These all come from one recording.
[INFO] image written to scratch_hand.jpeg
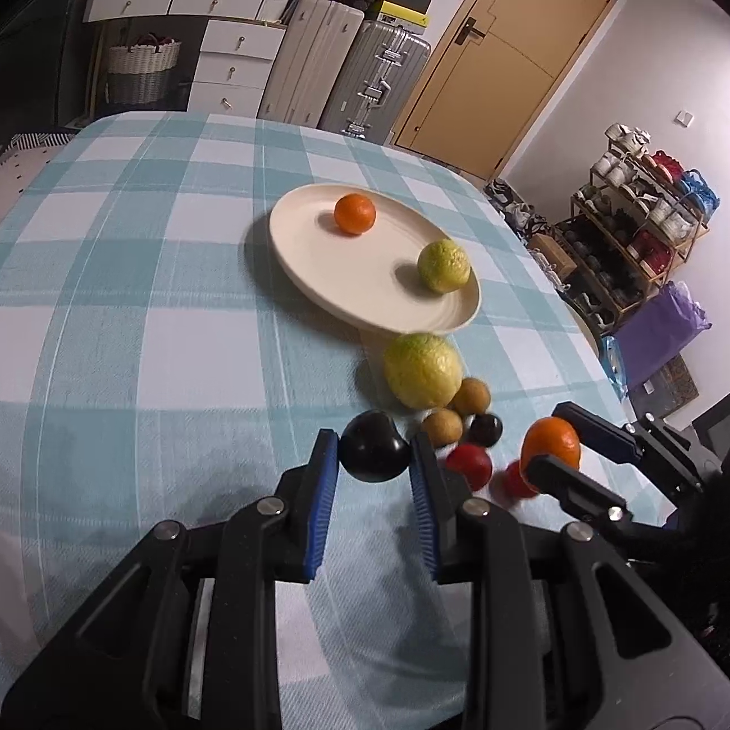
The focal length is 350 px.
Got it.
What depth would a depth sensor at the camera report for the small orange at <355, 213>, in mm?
Approximately 342 mm
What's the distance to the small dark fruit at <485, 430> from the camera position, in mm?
Approximately 255 mm
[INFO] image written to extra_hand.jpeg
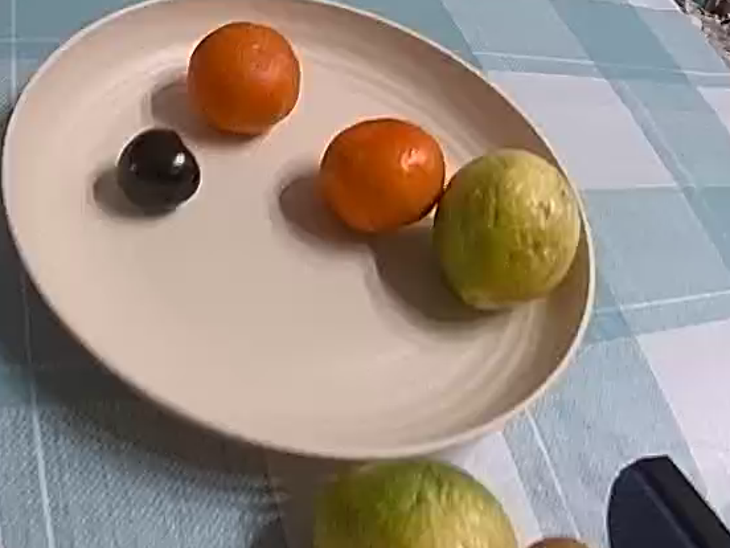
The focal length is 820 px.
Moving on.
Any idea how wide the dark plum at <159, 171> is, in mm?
Approximately 29 mm
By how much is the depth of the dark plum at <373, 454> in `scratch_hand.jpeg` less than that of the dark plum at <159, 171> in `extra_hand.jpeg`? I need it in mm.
173 mm
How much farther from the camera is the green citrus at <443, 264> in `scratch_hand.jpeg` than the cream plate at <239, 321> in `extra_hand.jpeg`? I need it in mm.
43 mm
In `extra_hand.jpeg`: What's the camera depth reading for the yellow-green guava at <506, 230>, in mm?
Approximately 275 mm
